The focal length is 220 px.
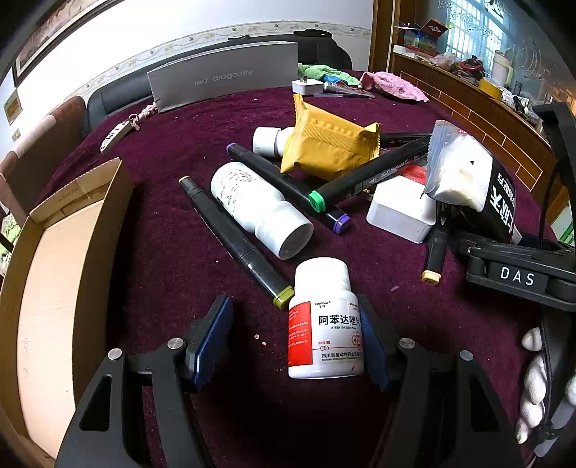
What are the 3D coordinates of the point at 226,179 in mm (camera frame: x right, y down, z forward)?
(-41, -42, 139)

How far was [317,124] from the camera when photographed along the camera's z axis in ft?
0.45

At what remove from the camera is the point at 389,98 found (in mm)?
343

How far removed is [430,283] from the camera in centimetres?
12.3

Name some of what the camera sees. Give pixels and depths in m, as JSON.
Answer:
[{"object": "round table", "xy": [172, 259], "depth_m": 0.139}, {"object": "phone charger", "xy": [306, 86], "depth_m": 0.305}]

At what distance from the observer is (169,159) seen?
0.706 feet

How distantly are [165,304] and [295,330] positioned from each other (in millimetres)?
85

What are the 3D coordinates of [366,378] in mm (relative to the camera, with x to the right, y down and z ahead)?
(41, 71, 95)

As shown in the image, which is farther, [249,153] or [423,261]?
[249,153]

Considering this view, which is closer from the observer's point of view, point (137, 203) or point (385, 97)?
point (137, 203)

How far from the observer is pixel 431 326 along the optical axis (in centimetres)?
10.8

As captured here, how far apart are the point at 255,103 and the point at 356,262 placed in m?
0.31

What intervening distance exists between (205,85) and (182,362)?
42.6 centimetres

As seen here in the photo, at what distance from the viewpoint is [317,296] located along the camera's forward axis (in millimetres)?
94

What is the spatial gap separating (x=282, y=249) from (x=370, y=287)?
0.06m

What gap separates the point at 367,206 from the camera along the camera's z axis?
16.5 cm

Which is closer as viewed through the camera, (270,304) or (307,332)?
(307,332)

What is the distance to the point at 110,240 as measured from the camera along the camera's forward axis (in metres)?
0.13
